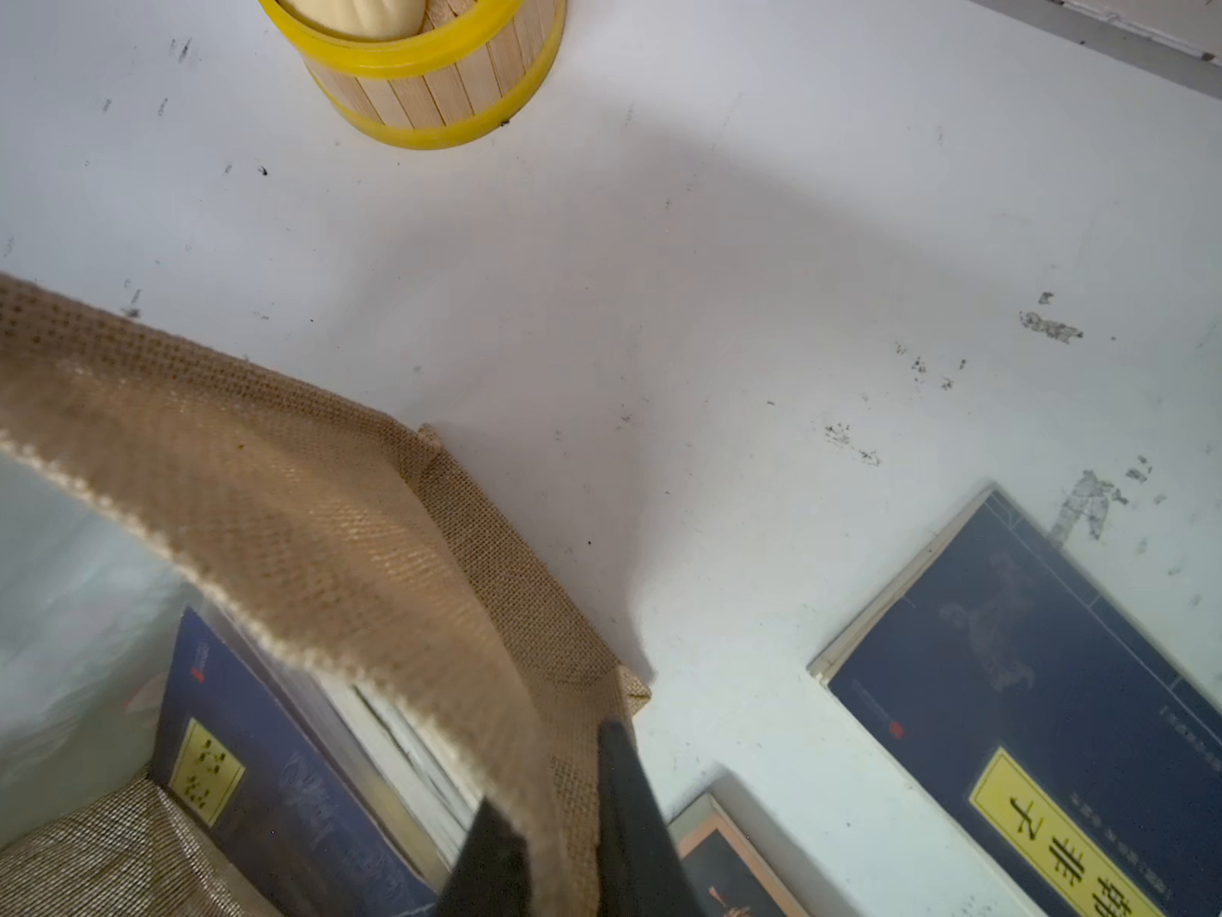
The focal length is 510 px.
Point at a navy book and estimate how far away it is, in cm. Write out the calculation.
Position in the image: (991, 670)
Endpoints: (969, 833), (1155, 648)
Size in pixels = sqrt((1155 - 969)**2 + (833 - 648)**2) = 262 px
Physical size ~ 12.9 cm
Distance from the camera = focal length * physical size / size in pixels = 510 * 12.9 / 262 = 25.1 cm
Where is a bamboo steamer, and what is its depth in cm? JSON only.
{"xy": [426, 90], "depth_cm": 27.1}
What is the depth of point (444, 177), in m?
0.311
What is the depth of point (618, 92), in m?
0.305
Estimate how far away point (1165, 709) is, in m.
0.249
